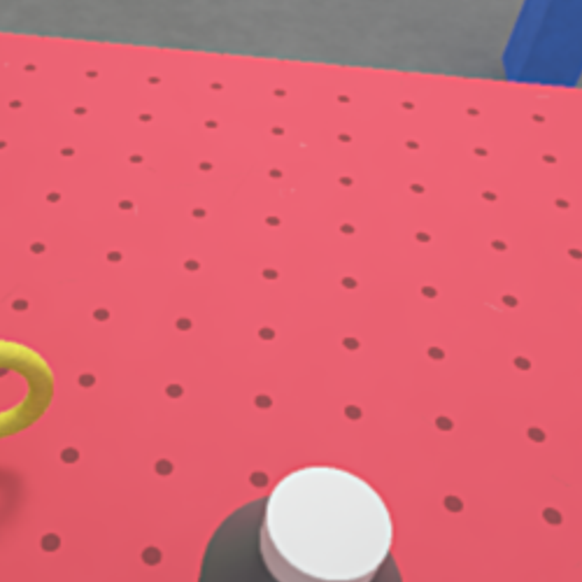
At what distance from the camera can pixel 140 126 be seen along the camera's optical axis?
19.67 inches

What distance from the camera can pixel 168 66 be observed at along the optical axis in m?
0.547

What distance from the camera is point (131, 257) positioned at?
0.424m

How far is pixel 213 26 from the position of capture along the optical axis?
7.769 feet

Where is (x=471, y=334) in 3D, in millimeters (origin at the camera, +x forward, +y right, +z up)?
(423, 87, -22)

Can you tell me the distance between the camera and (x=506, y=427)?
1.269 ft

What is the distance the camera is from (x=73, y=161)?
0.469 metres

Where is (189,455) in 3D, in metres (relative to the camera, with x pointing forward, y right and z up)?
(0.348, -0.044, -0.071)

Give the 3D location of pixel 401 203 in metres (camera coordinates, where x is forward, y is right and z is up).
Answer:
(0.484, 0.060, 0.049)

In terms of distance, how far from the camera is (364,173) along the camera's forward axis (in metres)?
0.498

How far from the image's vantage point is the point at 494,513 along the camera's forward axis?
1.163ft

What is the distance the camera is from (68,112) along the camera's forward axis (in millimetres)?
499
